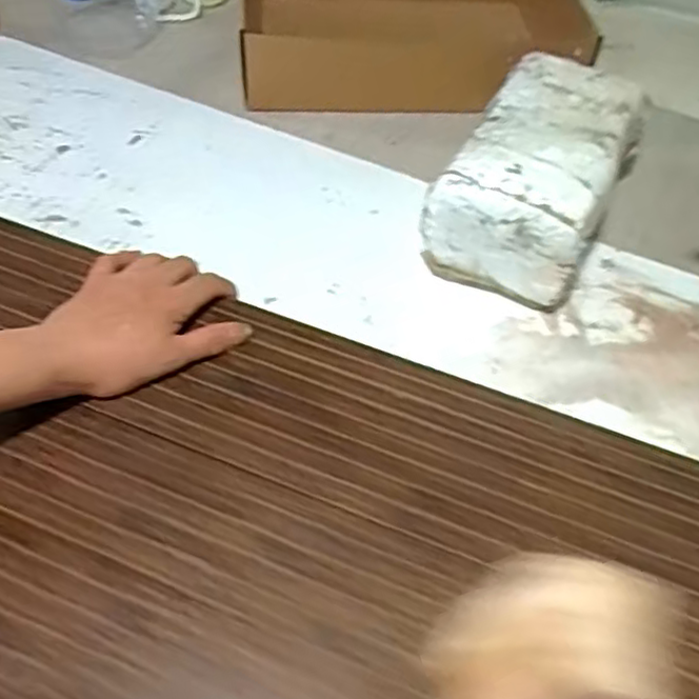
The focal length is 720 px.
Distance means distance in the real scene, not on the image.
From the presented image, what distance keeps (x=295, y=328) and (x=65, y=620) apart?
22.7 centimetres

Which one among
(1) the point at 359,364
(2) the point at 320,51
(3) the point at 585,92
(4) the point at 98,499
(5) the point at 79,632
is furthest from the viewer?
(2) the point at 320,51

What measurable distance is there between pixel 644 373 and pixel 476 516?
0.229 metres

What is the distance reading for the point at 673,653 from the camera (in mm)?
370

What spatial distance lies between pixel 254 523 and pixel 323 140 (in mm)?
458

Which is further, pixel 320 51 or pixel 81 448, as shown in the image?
pixel 320 51

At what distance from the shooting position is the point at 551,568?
0.391 meters

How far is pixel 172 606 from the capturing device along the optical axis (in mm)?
367

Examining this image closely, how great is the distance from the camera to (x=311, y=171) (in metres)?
0.683

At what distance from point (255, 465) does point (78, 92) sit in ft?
1.780

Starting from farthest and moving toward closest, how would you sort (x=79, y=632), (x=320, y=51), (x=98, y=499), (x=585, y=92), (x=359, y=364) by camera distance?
1. (x=320, y=51)
2. (x=585, y=92)
3. (x=359, y=364)
4. (x=98, y=499)
5. (x=79, y=632)

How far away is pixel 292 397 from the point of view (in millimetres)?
455

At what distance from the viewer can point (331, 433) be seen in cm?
44.0

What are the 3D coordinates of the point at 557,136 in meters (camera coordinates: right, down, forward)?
(0.161, -0.165, 0.559)

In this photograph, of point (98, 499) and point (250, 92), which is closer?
point (98, 499)

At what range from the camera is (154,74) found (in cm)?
80.4

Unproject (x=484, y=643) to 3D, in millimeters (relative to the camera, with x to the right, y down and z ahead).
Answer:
(66, 144, 352)

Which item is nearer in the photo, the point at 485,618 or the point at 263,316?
the point at 485,618

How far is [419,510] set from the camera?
413mm

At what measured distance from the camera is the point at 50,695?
0.337m

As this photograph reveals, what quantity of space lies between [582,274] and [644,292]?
0.177ft

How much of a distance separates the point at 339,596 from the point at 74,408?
19.9 cm

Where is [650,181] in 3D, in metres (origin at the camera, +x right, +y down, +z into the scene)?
(0.302, -0.169, 0.725)
